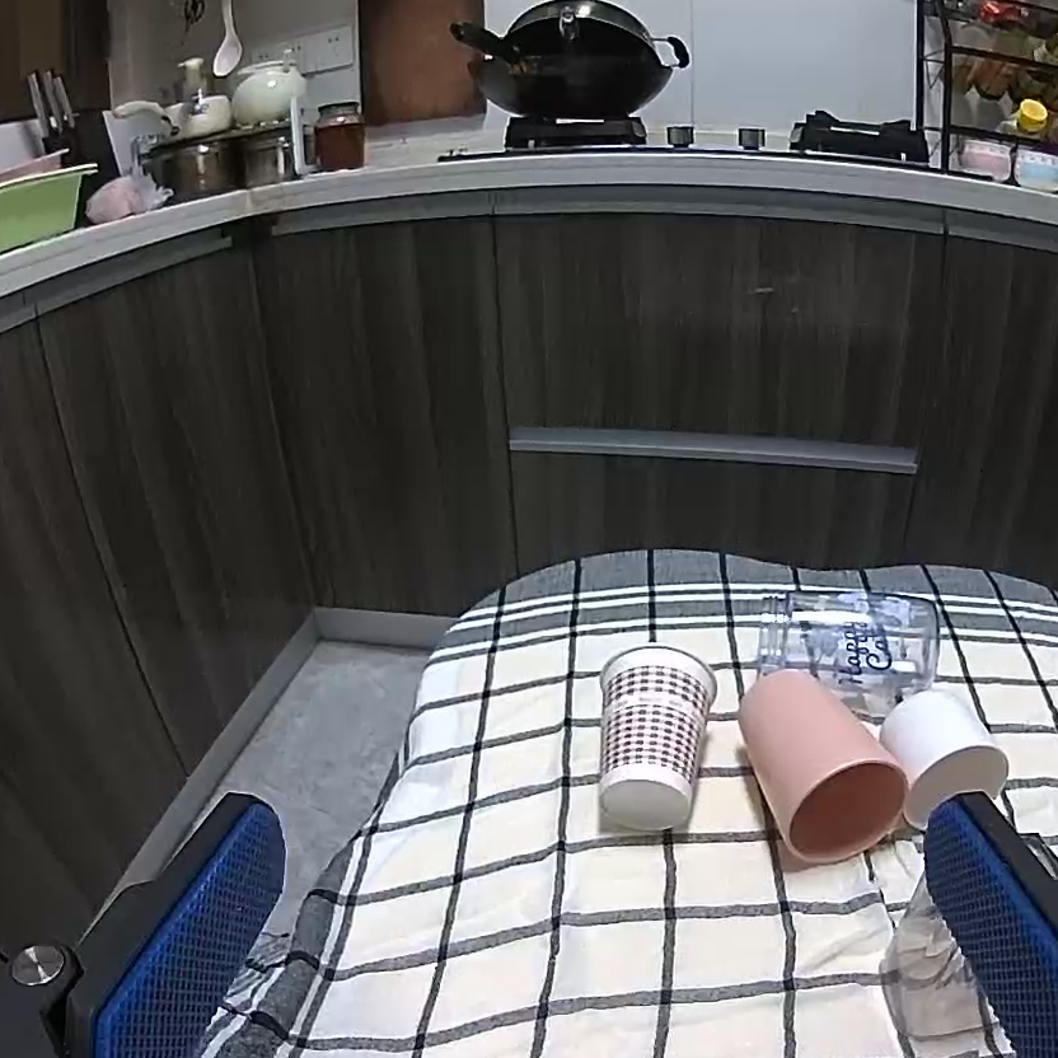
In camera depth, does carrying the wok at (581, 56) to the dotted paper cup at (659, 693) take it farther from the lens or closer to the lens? Closer
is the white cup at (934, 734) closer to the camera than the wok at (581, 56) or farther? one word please Closer
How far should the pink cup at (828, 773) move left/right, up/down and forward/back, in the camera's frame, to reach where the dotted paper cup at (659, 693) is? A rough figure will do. Left: 8 centimeters / up: 3 centimeters / forward: 7 centimeters
